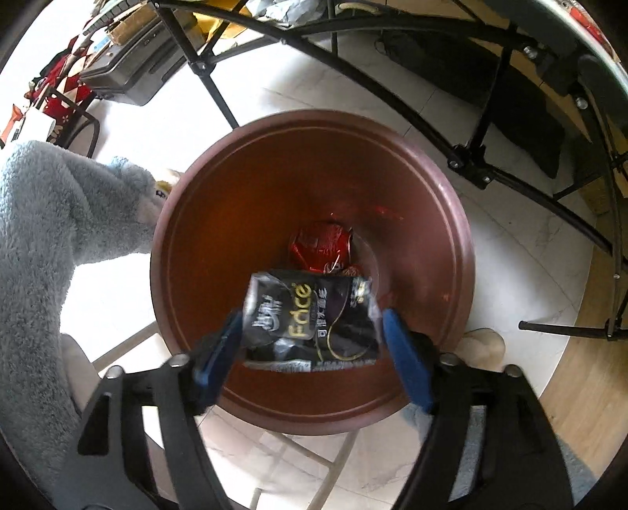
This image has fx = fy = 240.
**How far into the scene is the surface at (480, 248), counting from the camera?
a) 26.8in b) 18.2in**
b

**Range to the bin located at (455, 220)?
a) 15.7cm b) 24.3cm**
a

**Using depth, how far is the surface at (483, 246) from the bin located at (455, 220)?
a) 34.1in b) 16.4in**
b

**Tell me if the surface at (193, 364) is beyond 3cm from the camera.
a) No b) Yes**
b

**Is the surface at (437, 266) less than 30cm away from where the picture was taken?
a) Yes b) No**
a

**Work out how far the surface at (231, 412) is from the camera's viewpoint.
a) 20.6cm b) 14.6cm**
b

